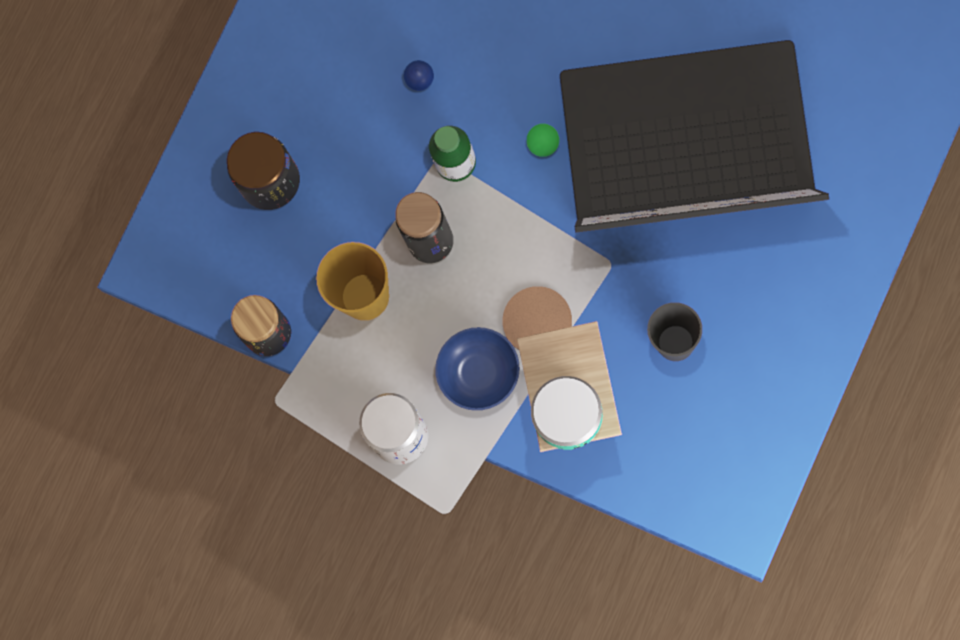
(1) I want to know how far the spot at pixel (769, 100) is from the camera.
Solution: around 3.01 meters
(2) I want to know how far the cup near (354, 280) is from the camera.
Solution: around 3.02 meters
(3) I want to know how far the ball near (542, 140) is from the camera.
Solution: around 3.00 meters
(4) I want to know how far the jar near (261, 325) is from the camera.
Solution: around 2.92 meters
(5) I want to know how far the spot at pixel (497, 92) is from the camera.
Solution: around 3.06 meters
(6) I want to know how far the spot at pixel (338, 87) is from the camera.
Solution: around 3.08 meters
